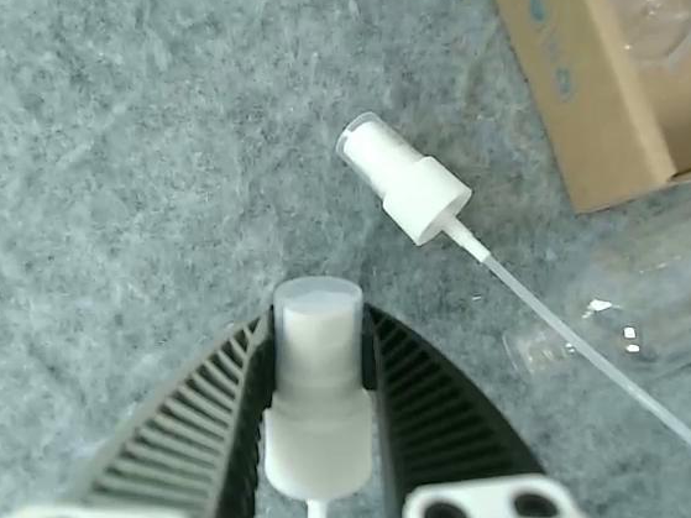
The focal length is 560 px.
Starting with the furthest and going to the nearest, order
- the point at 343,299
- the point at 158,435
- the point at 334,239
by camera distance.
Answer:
the point at 334,239 > the point at 343,299 > the point at 158,435

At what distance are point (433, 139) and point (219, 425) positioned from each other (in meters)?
0.117

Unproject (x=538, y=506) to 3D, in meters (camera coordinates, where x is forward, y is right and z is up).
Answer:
(0.076, 0.026, -0.033)

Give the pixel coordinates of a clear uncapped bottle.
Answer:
(649, 312)

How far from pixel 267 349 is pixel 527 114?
11.4cm

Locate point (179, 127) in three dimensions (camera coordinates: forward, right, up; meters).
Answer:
(0.176, -0.052, 0.041)

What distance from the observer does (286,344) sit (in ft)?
0.403

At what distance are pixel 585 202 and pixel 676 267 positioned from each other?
1.30 inches

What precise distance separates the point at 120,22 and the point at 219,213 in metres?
0.066

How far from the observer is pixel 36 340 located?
0.176 metres

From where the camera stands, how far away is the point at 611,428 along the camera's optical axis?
0.170 meters

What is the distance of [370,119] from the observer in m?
0.175

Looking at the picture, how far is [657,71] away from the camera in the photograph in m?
0.184

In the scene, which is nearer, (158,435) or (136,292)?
(158,435)

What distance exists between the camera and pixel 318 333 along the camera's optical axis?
0.392 feet

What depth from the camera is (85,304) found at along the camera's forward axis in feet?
0.577

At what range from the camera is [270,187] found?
176 millimetres

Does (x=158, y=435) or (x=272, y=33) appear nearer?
(x=158, y=435)
